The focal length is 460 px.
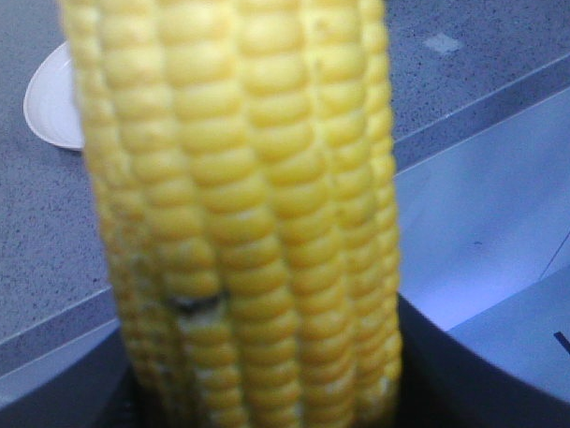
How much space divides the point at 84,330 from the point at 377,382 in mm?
350

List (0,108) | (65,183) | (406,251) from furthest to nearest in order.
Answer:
(406,251) → (0,108) → (65,183)

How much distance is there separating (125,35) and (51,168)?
46.0 cm

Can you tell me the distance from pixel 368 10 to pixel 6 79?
64.0 cm

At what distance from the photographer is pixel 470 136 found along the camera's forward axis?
45.0cm

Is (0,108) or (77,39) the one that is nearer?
(77,39)

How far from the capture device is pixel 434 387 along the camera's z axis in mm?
72

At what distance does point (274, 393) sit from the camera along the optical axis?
0.242ft

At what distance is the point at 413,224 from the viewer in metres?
0.575

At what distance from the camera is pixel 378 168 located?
71 mm

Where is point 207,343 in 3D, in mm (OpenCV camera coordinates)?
(-12, 19, 70)

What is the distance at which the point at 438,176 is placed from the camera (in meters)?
0.487

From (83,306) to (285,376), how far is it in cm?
33.2

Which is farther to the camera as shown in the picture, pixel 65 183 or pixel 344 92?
pixel 65 183

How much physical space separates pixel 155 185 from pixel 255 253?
0.054 ft

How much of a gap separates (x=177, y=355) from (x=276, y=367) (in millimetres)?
15

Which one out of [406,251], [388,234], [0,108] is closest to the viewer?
[388,234]

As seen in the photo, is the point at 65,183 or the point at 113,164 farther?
the point at 65,183

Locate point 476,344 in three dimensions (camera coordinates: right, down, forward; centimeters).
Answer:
(48.1, 32.6, 121.0)

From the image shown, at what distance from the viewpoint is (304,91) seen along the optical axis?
60 millimetres

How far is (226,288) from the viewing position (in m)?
0.067

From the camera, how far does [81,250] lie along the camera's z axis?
38.8 centimetres

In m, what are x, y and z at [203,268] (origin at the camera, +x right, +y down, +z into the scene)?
(-0.011, 0.008, 0.065)
